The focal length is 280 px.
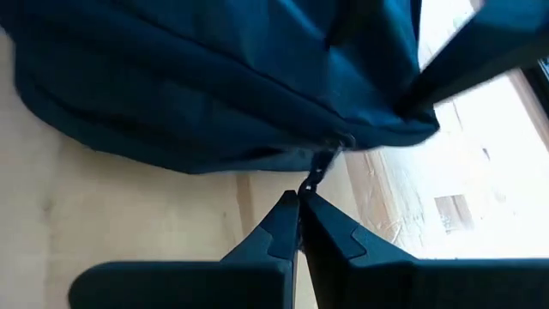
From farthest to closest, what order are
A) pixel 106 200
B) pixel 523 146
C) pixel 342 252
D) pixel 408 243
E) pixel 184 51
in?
pixel 523 146 > pixel 408 243 > pixel 106 200 > pixel 184 51 > pixel 342 252

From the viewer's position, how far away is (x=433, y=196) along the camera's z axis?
9.49 inches

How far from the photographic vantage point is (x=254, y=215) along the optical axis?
166 mm

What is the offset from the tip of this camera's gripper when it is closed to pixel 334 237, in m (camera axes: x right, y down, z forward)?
(0.004, 0.001, -0.042)

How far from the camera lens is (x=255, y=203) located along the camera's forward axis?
0.169m

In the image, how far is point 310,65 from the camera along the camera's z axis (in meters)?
0.105

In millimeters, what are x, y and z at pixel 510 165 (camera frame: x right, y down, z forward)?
(273, 11, 318)

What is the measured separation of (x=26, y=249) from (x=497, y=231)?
35.1 cm

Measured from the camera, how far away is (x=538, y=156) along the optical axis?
0.355 metres

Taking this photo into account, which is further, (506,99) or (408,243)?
(506,99)

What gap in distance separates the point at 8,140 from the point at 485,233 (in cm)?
35.1

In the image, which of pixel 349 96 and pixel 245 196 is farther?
pixel 245 196

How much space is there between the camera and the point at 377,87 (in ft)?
0.396

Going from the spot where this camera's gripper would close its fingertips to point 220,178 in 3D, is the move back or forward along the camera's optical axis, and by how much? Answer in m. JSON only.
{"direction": "forward", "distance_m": 0.056}

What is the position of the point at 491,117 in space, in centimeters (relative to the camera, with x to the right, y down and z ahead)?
(27.0, -4.8, 34.1)

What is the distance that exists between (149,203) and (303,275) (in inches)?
3.81

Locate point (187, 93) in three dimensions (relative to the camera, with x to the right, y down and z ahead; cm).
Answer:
(-3.2, -2.3, 10.1)

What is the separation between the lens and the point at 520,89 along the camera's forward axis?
0.407 m

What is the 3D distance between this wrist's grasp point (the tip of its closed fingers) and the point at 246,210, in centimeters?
6.3

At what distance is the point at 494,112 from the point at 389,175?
231 mm

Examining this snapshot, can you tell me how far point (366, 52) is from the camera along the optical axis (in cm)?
11.8

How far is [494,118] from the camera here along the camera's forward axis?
0.343 metres

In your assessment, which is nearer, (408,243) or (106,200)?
(106,200)

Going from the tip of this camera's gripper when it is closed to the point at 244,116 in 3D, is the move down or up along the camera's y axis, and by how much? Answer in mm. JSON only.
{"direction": "up", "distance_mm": 33}

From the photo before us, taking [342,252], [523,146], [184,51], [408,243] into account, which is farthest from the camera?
[523,146]

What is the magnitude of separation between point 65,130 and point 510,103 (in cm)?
49.5
